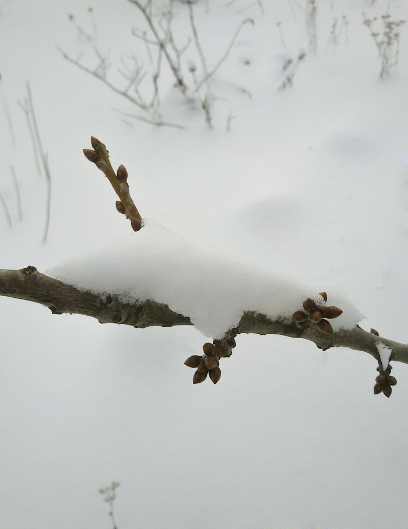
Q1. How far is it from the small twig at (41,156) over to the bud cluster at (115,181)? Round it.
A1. 22 in

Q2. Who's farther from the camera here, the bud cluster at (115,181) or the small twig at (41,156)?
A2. The small twig

